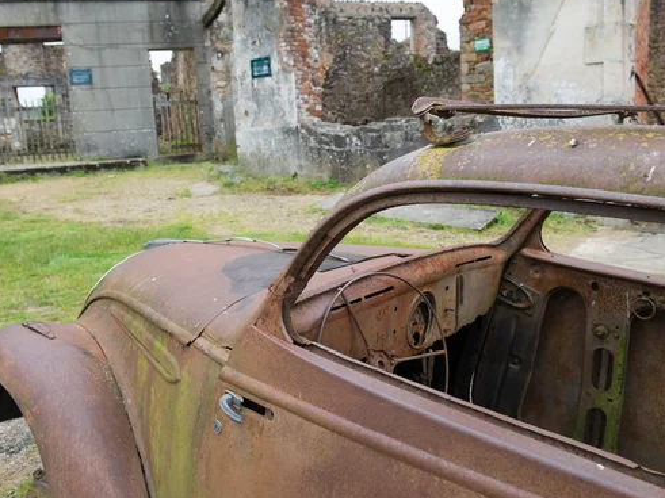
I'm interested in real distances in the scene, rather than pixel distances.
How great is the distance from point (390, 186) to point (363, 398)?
490mm

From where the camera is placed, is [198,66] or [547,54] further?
[198,66]

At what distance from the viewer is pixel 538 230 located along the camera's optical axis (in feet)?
8.70

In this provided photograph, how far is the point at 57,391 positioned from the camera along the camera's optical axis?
2137 mm

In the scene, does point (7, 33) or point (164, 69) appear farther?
point (164, 69)

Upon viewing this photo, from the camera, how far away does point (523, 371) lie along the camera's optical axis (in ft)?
8.21

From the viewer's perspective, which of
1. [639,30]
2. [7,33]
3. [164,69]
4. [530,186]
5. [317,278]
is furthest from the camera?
[164,69]

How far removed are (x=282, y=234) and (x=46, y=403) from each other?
5.58 meters

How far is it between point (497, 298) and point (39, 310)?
150 inches

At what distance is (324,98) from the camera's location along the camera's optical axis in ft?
55.3

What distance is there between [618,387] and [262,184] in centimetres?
968

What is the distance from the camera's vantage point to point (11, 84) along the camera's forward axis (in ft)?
76.9

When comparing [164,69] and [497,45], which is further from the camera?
[164,69]

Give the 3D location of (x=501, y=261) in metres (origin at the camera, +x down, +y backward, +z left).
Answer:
(0.05, -2.63, -0.66)

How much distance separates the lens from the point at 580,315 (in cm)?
245

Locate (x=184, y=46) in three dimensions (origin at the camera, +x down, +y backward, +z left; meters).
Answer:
(-5.01, -16.72, 3.65)

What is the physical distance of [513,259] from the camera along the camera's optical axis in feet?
8.72

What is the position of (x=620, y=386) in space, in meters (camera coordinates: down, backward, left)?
(0.47, -2.30, -0.99)

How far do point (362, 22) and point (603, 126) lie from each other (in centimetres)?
1780

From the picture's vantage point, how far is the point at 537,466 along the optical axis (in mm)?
1262

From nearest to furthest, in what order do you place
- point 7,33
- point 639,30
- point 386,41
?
point 639,30 < point 7,33 < point 386,41

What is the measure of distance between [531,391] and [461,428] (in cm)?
125

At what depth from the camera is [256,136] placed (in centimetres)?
1226
